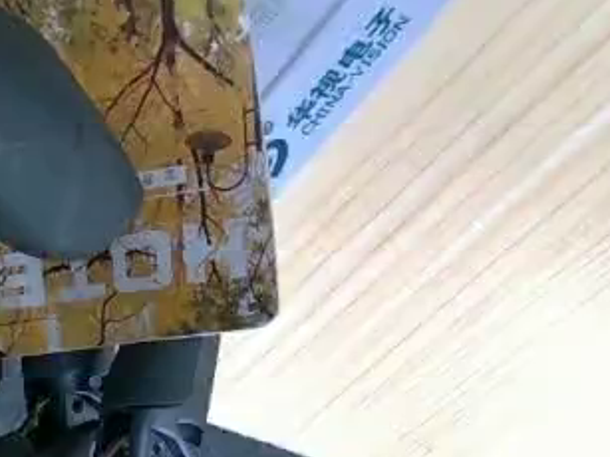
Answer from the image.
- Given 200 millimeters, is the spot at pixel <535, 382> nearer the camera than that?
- No
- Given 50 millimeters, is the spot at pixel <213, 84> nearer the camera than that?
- No
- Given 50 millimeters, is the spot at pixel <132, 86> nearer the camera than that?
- No
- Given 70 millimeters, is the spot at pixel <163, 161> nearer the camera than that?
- No
